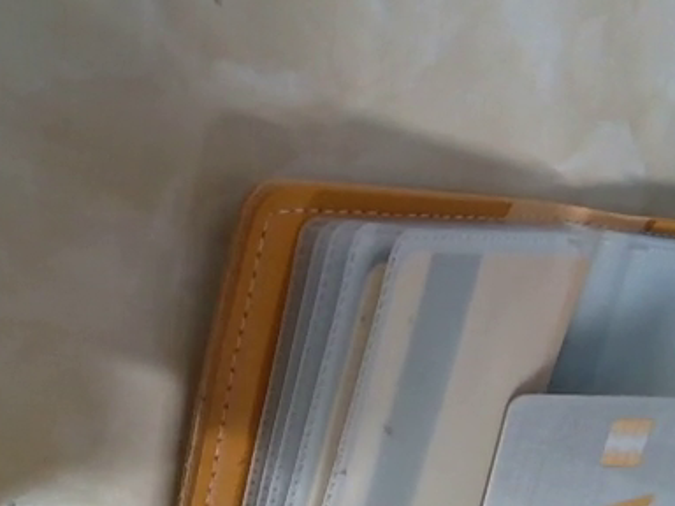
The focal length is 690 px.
Give me the difference in range between the silver card @ (610,487) and the point at (146,343), the first being farther.
=> ~5.0 centimeters.
Work out how far the point at (146,343) is from the point at (420,376).
=> ~4.4 centimeters.
Is the point at (526,281) farther from the camera than the point at (661,297), or is it the other way around?
=> The point at (661,297).
what is the distance from camera to the point at (420,376) minus the distance to the point at (183,144)
=> ~2.1 centimeters.
